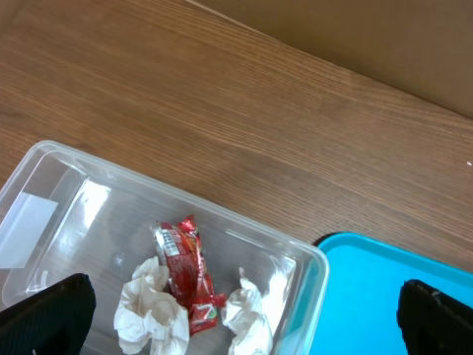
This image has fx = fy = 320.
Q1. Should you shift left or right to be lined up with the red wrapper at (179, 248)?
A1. Left, judging by the image.

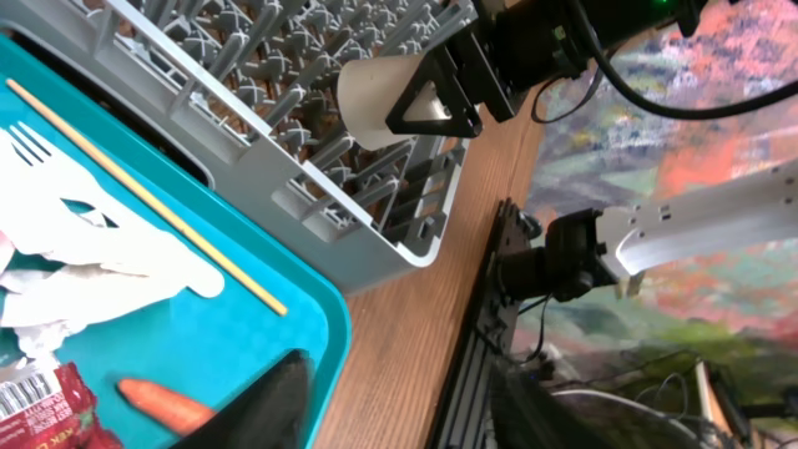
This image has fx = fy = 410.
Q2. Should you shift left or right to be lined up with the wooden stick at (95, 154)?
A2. Left, judging by the image.

